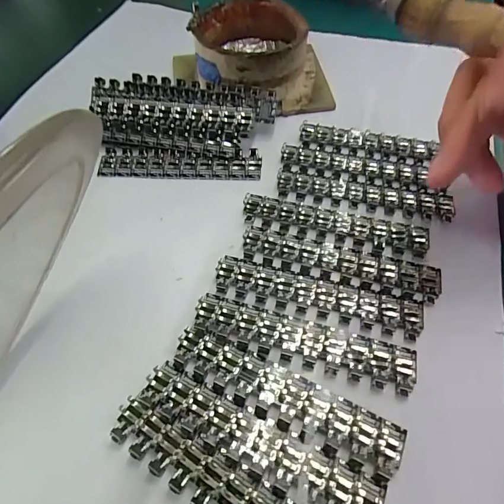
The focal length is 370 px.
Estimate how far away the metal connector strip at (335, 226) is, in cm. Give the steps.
Endpoints: (243, 207), (429, 243)
True size ~ 11.4 cm
Size in pixels = sqrt((429 - 243)**2 + (243 - 207)**2) = 189 px
Distance from the camera = focal length * true size / size in pixels = 370 * 11.4 / 189 = 22.3 cm
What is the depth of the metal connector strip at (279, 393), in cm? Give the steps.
Endpoints: (177, 346), (401, 462)
True size ~ 11.6 cm
Size in pixels = sqrt((401 - 177)**2 + (462 - 346)**2) = 252 px
Distance from the camera = focal length * true size / size in pixels = 370 * 11.6 / 252 = 17.0 cm
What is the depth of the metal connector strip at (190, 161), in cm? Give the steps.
Endpoints: (99, 163), (262, 164)
True size ~ 11.1 cm
Size in pixels = sqrt((262 - 99)**2 + (164 - 163)**2) = 163 px
Distance from the camera = focal length * true size / size in pixels = 370 * 11.1 / 163 = 25.2 cm
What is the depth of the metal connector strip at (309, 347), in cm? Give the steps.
Endpoints: (196, 312), (416, 375)
True size ~ 11.4 cm
Size in pixels = sqrt((416 - 196)**2 + (375 - 312)**2) = 229 px
Distance from the camera = focal length * true size / size in pixels = 370 * 11.4 / 229 = 18.4 cm
